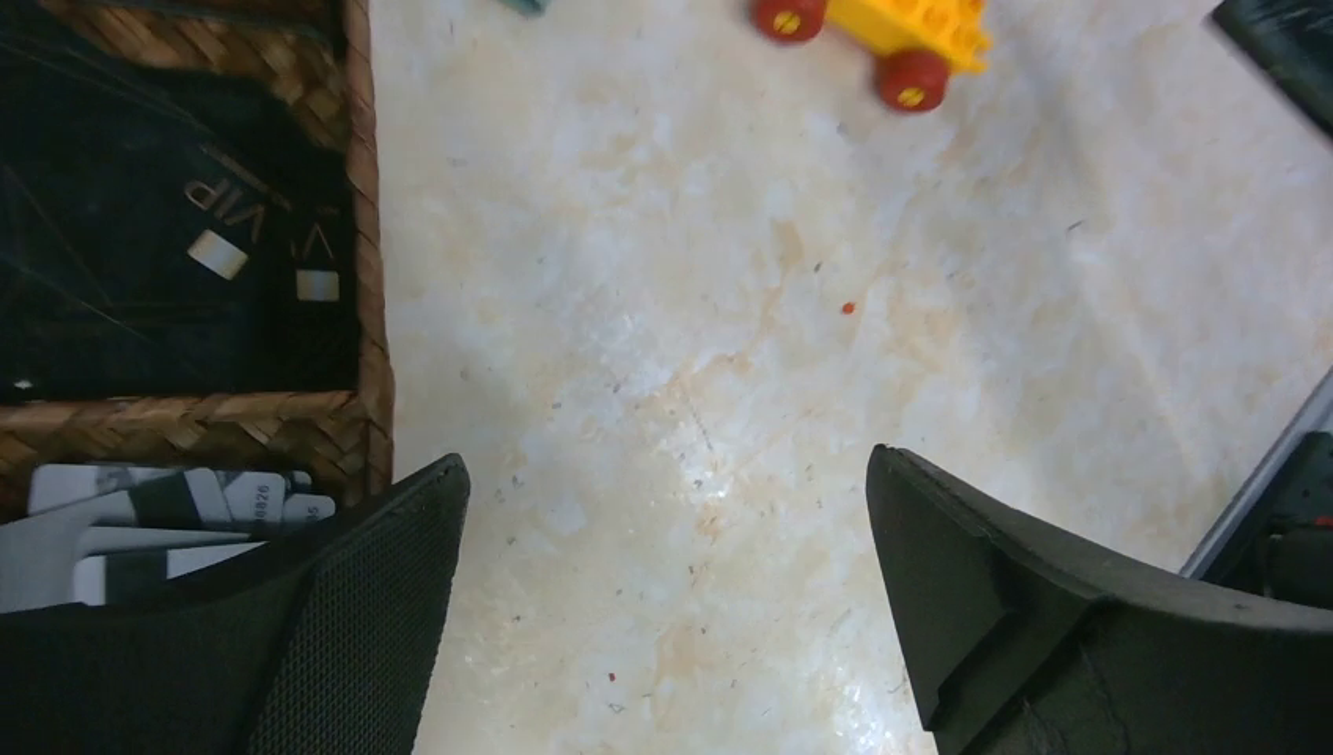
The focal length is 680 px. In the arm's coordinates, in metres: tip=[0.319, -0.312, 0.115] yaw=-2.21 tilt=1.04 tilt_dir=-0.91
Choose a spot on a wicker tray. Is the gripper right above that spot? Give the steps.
Wicker tray: pixel (321, 433)
Spot straight below the gripper: (569, 461)
Offset right in the image ≈ -0.076 m
Offset up in the image ≈ 0.008 m
Image right, in the arm's axes = (cos(yaw), sin(yaw)) = (cos(-2.21), sin(-2.21)) = (-0.597, -0.803)
Image up, in the arm's axes = (-sin(yaw), cos(yaw)) = (0.803, -0.597)
Move = offset right × image right + offset up × image up = -0.076 × (-0.597, -0.803) + 0.008 × (0.803, -0.597) = (0.052, 0.056) m
New position = tip + move = (0.319, -0.312) + (0.052, 0.056) = (0.371, -0.256) m
Distance to move = √(0.052² + 0.056²) = 0.076 m
Lined up (within 0.02 m)? 0.076 ≥ 0.02, so no
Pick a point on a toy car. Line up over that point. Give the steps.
Toy car: pixel (923, 35)
Spot straight below the gripper: (569, 461)
Offset right in the image ≈ 0.130 m
Offset up in the image ≈ 0.166 m
Image right, in the arm's axes = (cos(yaw), sin(yaw)) = (cos(-2.21), sin(-2.21)) = (-0.597, -0.803)
Image up, in the arm's axes = (-sin(yaw), cos(yaw)) = (0.803, -0.597)
Move = offset right × image right + offset up × image up = 0.130 × (-0.597, -0.803) + 0.166 × (0.803, -0.597) = (0.056, -0.203) m
New position = tip + move = (0.319, -0.312) + (0.056, -0.203) = (0.375, -0.515) m
Distance to move = √(0.056² + (-0.203)²) = 0.211 m
Lined up before moving (within 0.02 m)? 0.211 ≥ 0.02, so no
